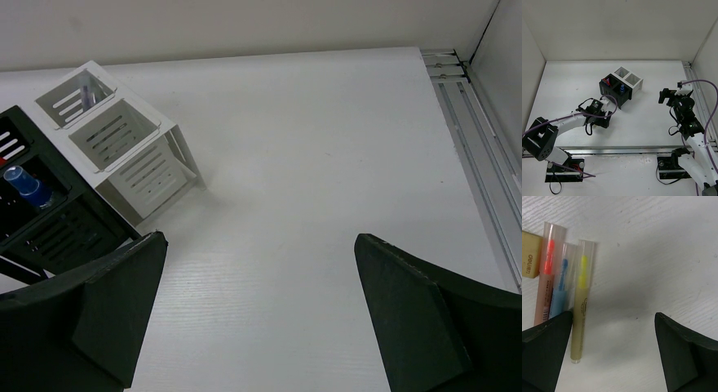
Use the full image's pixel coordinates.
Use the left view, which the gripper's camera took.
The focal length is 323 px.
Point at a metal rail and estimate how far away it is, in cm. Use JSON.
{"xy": [473, 130], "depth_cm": 48.1}
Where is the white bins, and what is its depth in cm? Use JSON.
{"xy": [114, 132], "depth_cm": 39.1}
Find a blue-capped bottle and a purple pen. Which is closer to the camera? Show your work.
Blue-capped bottle: at (28, 190), depth ≈ 30.6 cm
Purple pen: at (85, 90), depth ≈ 41.6 cm
Comparison: 30.6 < 41.6
Answer: blue-capped bottle
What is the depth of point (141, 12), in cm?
54.4
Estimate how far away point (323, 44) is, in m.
0.581
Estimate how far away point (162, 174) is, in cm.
38.5
